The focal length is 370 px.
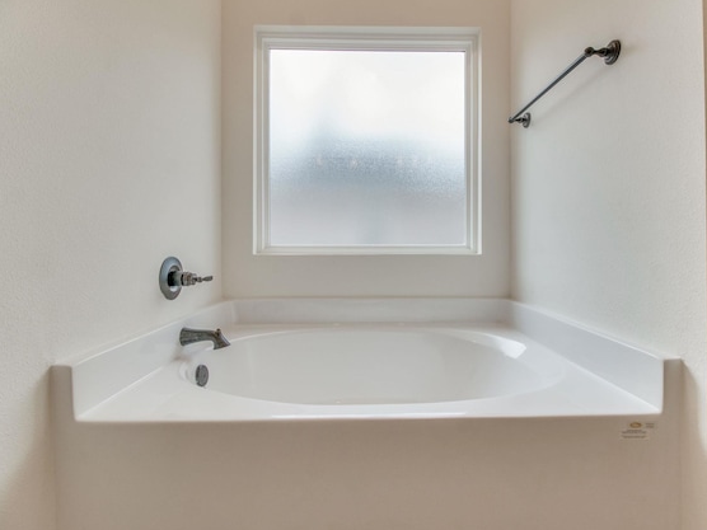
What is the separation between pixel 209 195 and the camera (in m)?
1.57

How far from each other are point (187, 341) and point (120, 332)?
0.84ft

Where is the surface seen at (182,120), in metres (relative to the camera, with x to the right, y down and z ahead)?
(-0.58, -0.50, 1.33)

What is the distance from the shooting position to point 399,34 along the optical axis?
1731mm

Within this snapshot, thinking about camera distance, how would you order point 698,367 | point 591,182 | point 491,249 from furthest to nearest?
point 491,249
point 591,182
point 698,367

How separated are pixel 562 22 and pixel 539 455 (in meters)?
1.31

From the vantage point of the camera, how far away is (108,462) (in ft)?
2.47

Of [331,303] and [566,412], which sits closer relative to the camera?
[566,412]

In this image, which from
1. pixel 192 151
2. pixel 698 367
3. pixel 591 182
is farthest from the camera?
pixel 192 151

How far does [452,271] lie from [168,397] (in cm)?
121

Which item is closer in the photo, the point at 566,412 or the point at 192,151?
the point at 566,412

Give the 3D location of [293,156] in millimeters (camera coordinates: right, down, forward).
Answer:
(-280, -511, 1796)

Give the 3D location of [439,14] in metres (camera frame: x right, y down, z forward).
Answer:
(0.39, -1.12, 1.66)

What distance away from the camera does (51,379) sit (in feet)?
2.54

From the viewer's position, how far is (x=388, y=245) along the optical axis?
1.77 m

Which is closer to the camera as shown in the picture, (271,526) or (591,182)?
(271,526)

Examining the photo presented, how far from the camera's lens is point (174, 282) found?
1.23 meters

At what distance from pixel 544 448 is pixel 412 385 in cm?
84

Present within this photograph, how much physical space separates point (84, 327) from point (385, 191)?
128 centimetres

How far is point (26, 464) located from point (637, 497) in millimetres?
1156

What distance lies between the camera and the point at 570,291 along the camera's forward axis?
3.81ft

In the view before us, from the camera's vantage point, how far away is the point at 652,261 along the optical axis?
800 millimetres

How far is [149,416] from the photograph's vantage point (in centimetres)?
77
